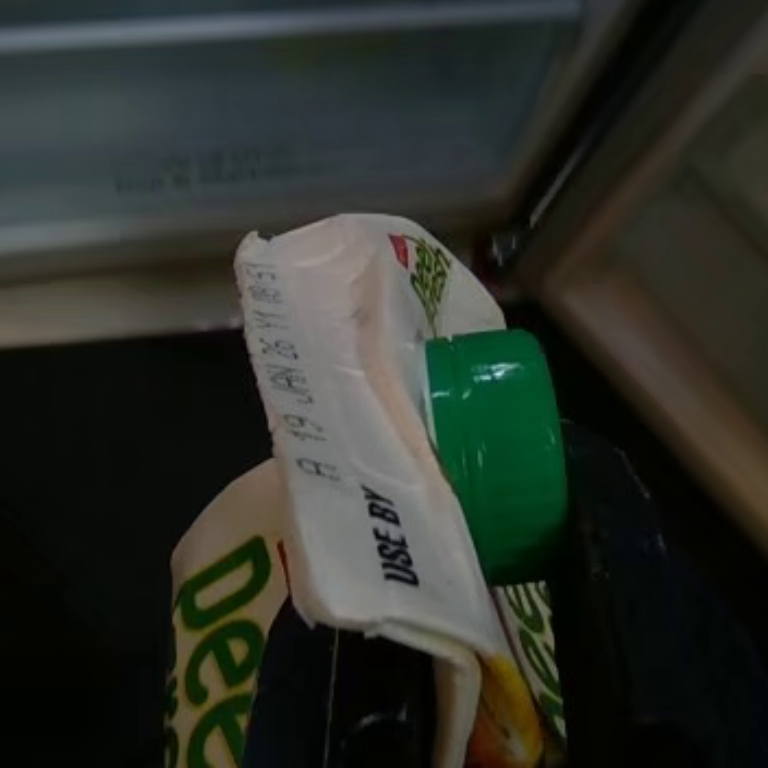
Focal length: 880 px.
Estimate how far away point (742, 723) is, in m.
0.064
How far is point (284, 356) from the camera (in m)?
0.085
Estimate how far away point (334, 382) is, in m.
0.083
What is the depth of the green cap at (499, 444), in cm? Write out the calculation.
Actual size ≈ 2.6 cm
Endpoints: (483, 331), (519, 582)
Apparent size = sqrt((519 - 483)^2 + (582 - 331)^2) = 254 px
Depth = focal length * actual size / apparent size = 880 * 2.6 / 254 = 9.0 cm
